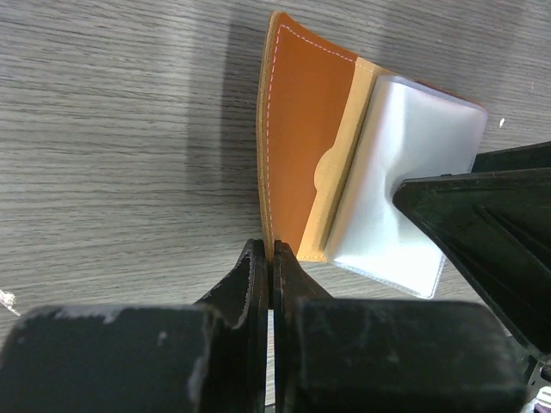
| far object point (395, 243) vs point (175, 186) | Point (395, 243). |
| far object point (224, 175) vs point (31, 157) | Point (224, 175). |
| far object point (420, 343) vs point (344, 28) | Point (344, 28). |
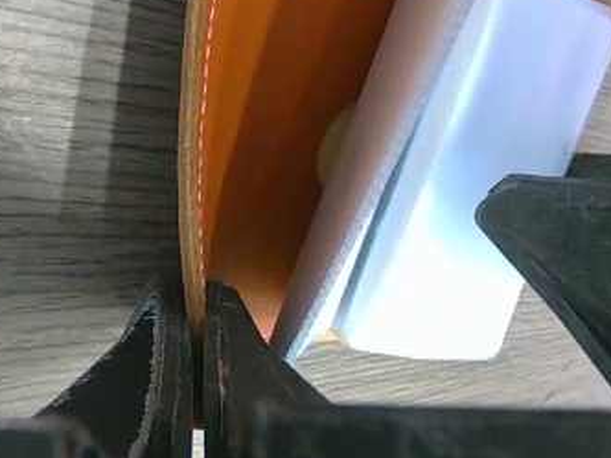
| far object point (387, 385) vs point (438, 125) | Point (387, 385). |
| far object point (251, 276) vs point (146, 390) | Point (251, 276). |
